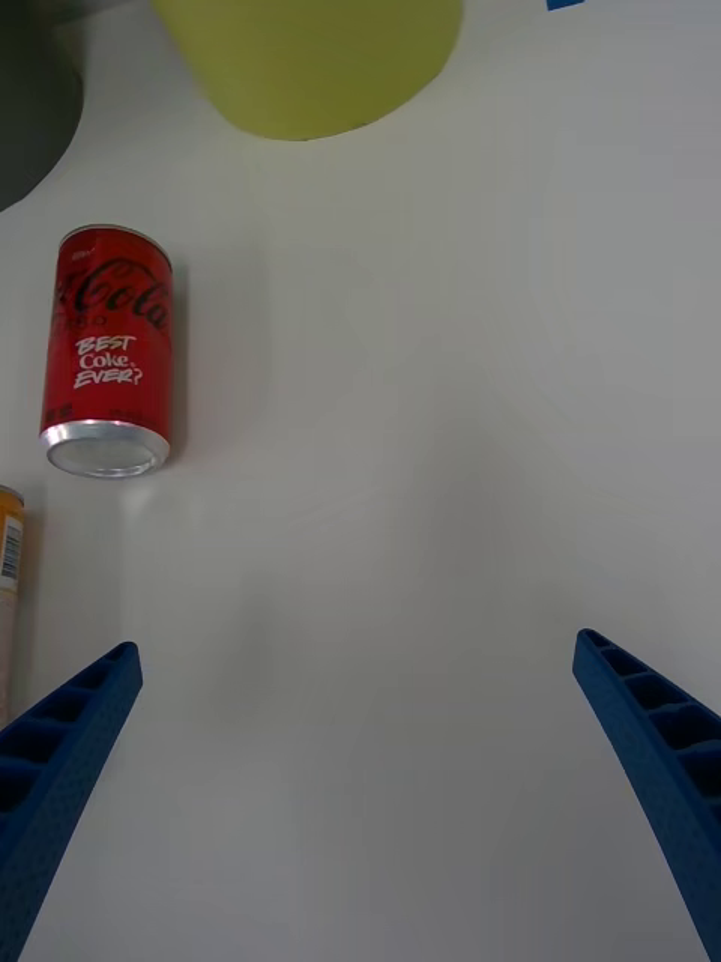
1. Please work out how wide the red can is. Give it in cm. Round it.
To grasp the red can, the gripper must open about 5 cm.
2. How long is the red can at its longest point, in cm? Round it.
The physical length of the red can comes to roughly 11 cm.
